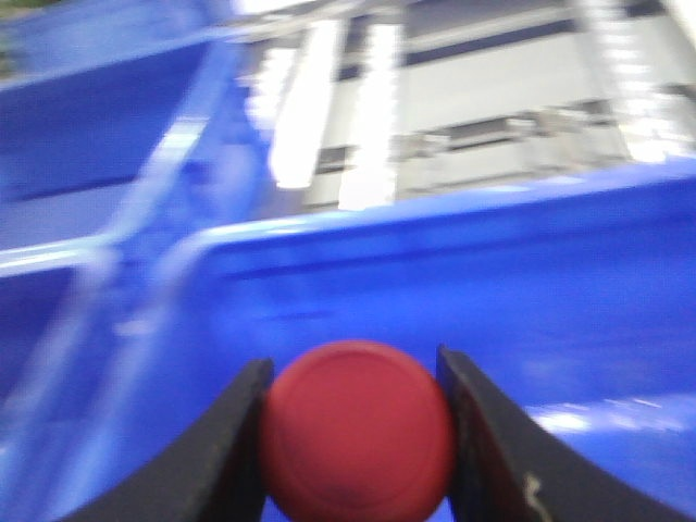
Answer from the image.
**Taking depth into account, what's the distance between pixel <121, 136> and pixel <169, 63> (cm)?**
Roughly 13.3 centimeters

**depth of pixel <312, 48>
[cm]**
Roughly 87.3 centimeters

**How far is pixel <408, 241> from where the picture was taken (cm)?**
Roughly 32.0 centimeters

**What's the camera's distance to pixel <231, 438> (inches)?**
Roughly 3.2 inches

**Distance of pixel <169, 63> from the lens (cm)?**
Roughly 60.6 centimeters

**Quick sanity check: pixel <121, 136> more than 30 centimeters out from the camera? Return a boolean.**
True

